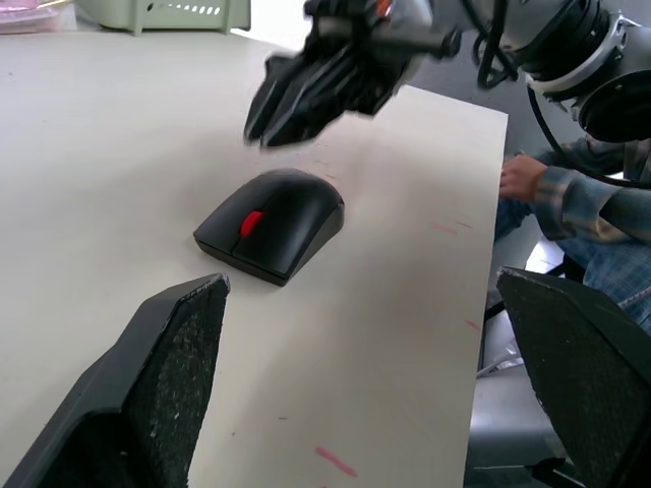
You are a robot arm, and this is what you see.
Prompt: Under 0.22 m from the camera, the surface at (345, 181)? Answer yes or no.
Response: No.

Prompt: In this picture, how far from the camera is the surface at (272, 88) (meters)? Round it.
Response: ~0.19 m.

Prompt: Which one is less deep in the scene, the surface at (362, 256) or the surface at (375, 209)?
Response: The surface at (362, 256).

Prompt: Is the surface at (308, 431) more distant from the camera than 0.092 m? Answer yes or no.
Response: Yes.

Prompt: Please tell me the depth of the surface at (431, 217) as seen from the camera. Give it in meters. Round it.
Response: ~0.32 m.

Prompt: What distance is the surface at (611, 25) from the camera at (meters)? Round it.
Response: ~0.26 m.

